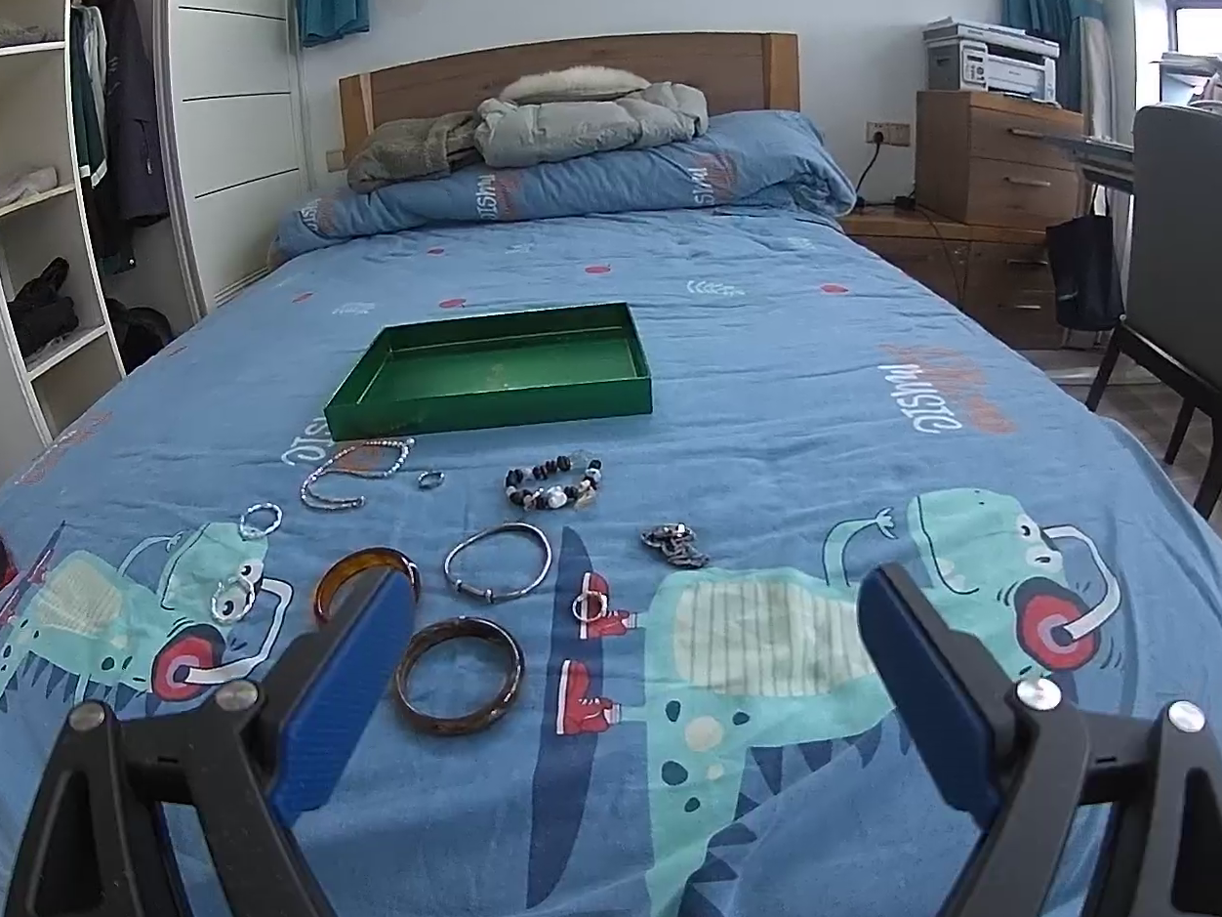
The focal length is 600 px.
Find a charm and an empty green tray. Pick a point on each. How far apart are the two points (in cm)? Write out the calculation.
Charm: at (675, 544), depth ≈ 37.0 cm
Empty green tray: at (490, 417), depth ≈ 51.5 cm
Difference across the image ≈ 17.1 cm
Depth difference = 51.5 − 37.0 = 14.5 cm
Distance = √(difference across the image² + depth difference²) = √(17.1² + 14.5²) = 22.4 cm
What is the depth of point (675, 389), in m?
0.574
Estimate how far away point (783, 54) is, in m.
1.684
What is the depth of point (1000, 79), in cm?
146.3
